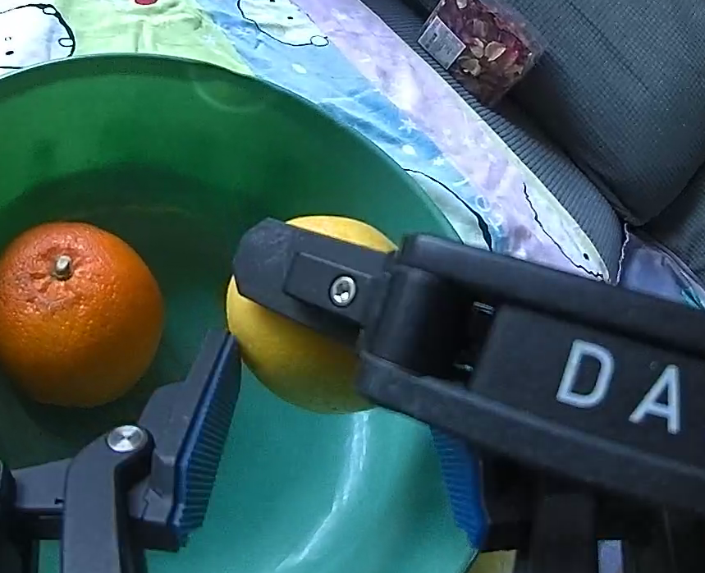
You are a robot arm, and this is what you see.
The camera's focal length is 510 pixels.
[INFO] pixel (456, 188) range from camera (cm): 36.7
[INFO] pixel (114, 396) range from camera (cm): 15.0
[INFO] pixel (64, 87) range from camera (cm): 14.8
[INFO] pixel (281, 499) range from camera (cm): 17.8
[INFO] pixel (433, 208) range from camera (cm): 19.0
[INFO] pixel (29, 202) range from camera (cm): 16.8
